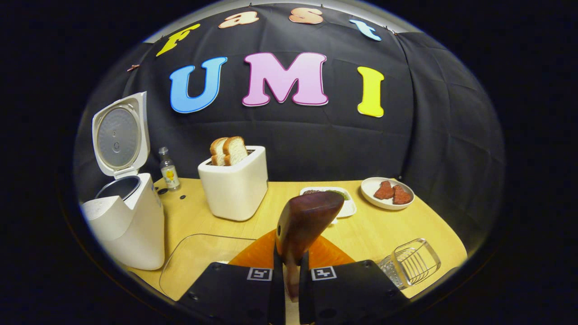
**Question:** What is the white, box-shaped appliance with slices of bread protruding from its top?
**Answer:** It is a toaster.

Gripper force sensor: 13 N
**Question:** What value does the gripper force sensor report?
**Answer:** 13 N

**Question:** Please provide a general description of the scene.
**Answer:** A gripper holds a dark brown utensil above a table set with kitchen appliances, dishes and a wire basket. Behind the table hangs a dark curtain decorated with large colourful letters.

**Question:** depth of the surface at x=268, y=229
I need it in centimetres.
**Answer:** 30.5 cm.

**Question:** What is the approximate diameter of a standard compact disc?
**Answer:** About 12 centimetres

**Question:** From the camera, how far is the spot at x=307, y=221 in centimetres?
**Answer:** 6.2 cm.

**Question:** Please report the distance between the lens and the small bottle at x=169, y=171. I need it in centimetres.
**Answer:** 39.3 cm.

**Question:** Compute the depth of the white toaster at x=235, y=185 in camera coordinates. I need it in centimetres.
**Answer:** 28.6 cm.

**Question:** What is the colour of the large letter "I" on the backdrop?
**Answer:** The large letter "I" is yellow.

